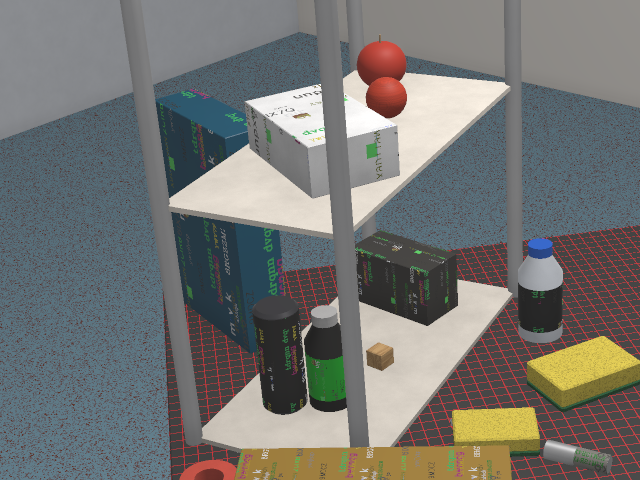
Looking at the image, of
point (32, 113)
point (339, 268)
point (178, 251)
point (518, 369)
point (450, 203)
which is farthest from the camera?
point (32, 113)

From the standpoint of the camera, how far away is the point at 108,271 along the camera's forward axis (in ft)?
12.249

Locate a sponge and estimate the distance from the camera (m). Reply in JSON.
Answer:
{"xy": [498, 429], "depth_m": 1.379}

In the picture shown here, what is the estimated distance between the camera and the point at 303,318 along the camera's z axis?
1.682 meters

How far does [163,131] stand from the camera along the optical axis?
1.625 meters

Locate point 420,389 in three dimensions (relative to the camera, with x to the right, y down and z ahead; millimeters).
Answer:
(119, 177, 1495)

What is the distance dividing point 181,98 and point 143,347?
5.859 feet

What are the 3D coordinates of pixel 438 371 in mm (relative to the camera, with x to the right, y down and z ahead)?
(143, 159, 1528)

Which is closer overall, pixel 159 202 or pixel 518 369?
pixel 159 202

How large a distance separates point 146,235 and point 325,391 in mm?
2549

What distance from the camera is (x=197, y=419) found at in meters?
1.427

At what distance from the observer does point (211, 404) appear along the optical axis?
1512mm

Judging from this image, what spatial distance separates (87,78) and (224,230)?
11.812 ft

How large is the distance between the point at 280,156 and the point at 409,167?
0.139 meters

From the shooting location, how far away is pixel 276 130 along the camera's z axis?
1343 millimetres

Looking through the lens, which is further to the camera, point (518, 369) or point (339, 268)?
point (518, 369)

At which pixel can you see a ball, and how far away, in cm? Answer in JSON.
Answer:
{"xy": [386, 97], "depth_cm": 146.0}

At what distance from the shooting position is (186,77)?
530.5 cm

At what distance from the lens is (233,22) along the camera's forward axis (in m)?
5.475
